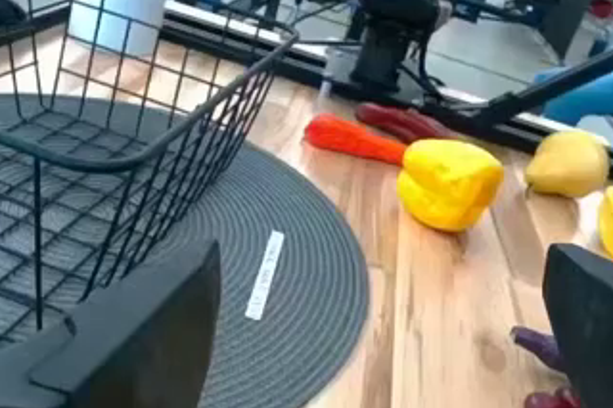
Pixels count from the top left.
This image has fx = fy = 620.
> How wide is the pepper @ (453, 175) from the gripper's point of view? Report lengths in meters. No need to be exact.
approx. 0.08 meters
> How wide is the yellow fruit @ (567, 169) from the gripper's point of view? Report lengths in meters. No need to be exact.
approx. 0.08 meters
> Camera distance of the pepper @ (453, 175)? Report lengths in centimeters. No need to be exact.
approx. 49 centimeters
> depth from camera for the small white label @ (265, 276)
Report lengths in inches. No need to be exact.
approx. 15 inches
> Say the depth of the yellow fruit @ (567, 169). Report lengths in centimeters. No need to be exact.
approx. 63 centimeters
